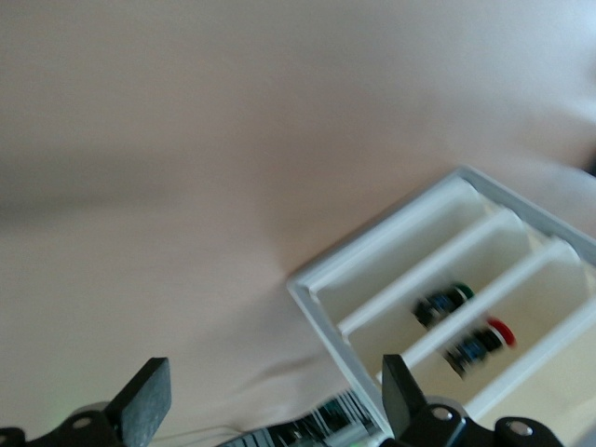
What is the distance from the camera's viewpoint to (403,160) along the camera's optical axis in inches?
16.49

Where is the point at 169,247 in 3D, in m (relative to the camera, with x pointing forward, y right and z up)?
(0.328, -0.119, -0.018)

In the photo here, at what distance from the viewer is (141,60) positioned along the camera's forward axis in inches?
8.84

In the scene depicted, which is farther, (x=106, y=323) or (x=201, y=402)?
(x=201, y=402)

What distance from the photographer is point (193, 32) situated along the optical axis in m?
0.229

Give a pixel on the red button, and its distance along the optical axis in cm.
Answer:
[484, 340], 42.5 cm

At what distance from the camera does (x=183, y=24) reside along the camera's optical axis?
22.4 centimetres

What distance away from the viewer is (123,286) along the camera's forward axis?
1.079ft

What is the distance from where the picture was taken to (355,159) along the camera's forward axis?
0.377 m

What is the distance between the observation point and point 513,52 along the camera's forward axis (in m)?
0.394

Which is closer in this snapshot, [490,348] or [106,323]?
[106,323]

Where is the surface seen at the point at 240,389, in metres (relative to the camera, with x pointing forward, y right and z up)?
(0.574, -0.096, -0.259)

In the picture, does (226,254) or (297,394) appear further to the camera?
(297,394)

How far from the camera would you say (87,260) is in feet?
0.961

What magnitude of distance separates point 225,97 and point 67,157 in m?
0.115

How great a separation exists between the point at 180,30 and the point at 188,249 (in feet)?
0.613

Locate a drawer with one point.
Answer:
(484, 317)

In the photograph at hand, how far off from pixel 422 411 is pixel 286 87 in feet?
0.815

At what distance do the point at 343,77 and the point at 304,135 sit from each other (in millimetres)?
59
